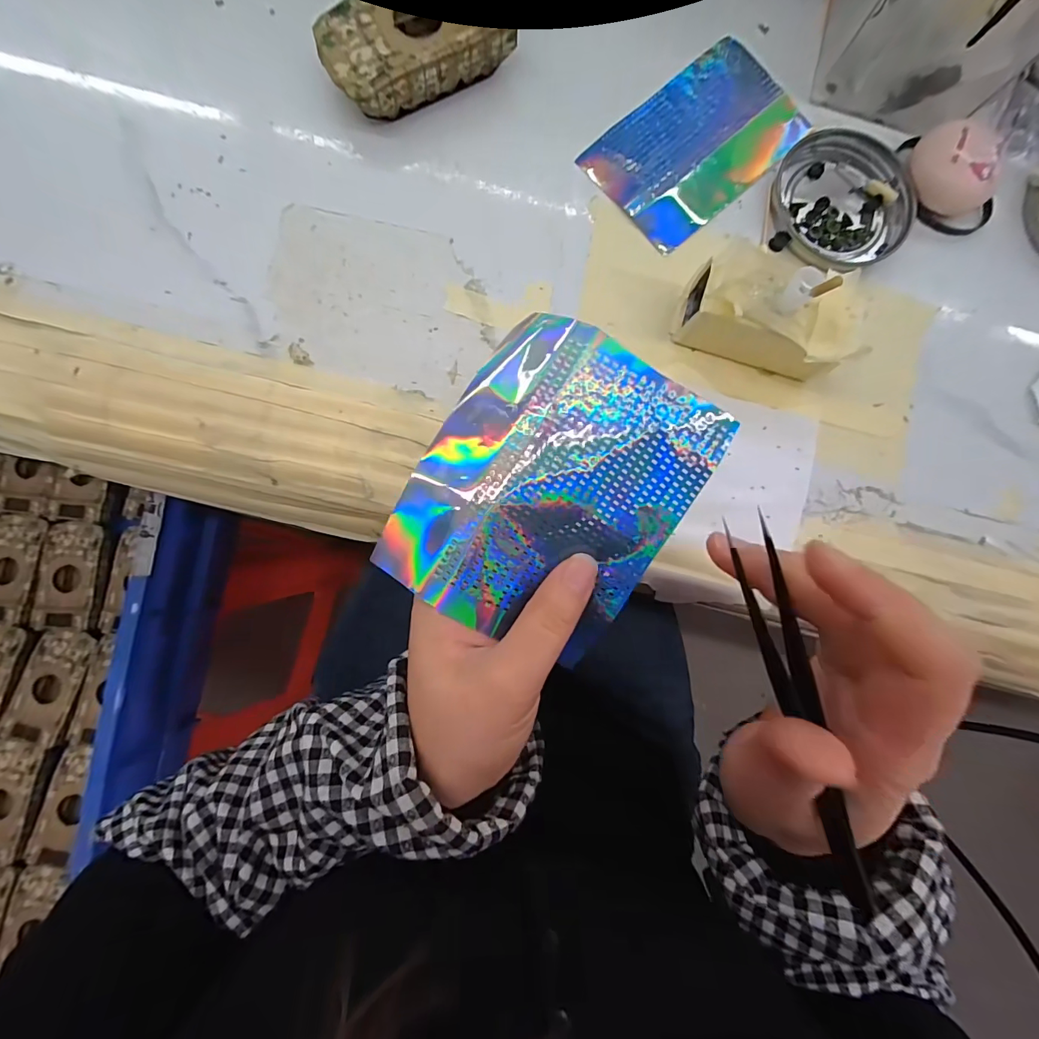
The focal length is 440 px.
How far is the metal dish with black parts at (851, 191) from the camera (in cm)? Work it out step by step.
Edges: (769, 199), (916, 199)
Actual size ≈ 8.4 cm
Size in pixels = 916 − 769 = 147 px
Depth = focal length × actual size / size in pixels = 440 × 8.4 / 147 = 25.1 cm
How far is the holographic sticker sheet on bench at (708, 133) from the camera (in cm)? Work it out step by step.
Edges: (619, 208), (771, 77)
Actual size ≈ 11.4 cm
Size in pixels = √((771 − 619)² + (208 − 77)²) = 201 px
Depth = focal length × actual size / size in pixels = 440 × 11.4 / 201 = 25.0 cm
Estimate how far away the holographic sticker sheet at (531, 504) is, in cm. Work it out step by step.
Edges: (634, 354), (459, 624)
Actual size ≈ 12.8 cm
Size in pixels = √((634 − 459)² + (624 − 354)²) = 322 px
Depth = focal length × actual size / size in pixels = 440 × 12.8 / 322 = 17.5 cm
